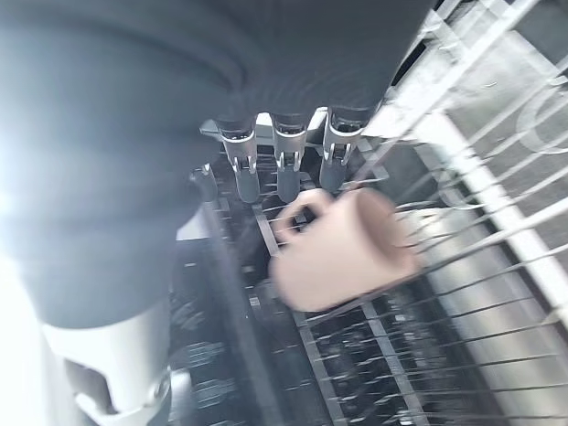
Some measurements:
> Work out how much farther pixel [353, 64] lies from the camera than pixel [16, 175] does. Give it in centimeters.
2.5cm farther.
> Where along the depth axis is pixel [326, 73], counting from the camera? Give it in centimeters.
7.5cm from the camera.
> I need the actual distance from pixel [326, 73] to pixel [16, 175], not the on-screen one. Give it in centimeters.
Roughly 6.8cm in a straight line.
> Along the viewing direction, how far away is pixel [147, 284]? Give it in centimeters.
I'd say 6.2cm.
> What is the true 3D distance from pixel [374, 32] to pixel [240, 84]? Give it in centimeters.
About 3.0cm, straight-line.
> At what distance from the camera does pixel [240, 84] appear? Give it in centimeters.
Its depth is about 6.6cm.
